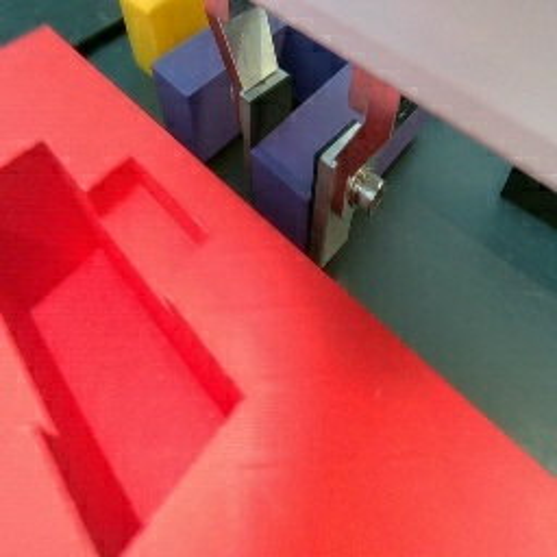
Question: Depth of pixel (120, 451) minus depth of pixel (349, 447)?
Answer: About 1.9 inches.

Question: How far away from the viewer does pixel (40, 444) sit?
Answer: About 2.7 inches.

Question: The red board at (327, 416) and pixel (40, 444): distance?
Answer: About 2.3 inches.

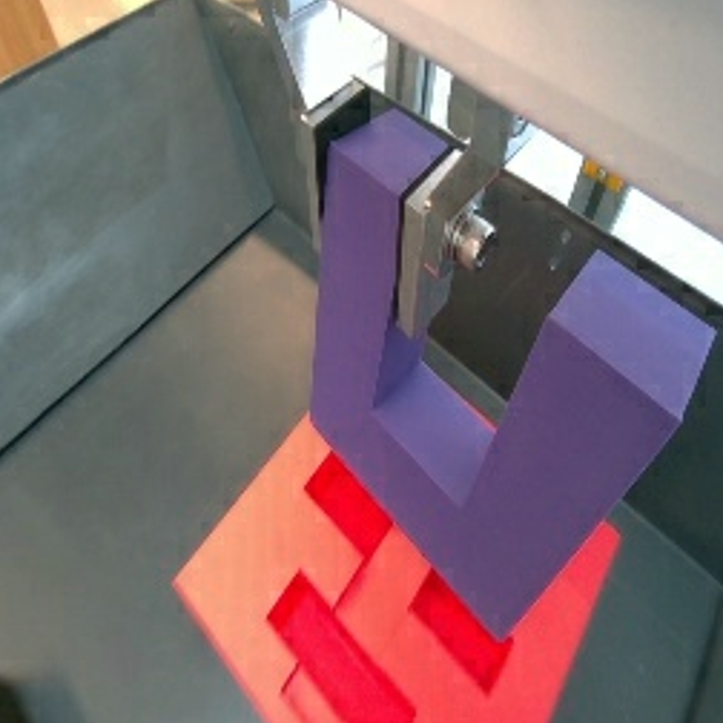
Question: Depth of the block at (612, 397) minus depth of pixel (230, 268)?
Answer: About -16.4 inches.

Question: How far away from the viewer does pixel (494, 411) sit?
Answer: About 17.1 inches.

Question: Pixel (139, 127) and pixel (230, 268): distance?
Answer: About 5.8 inches.

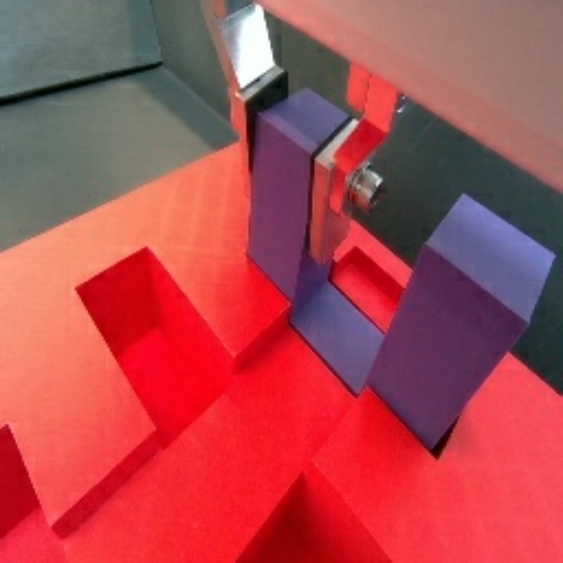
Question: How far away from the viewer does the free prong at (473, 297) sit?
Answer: About 3.8 inches.

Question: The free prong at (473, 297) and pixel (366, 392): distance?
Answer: About 2.0 inches.

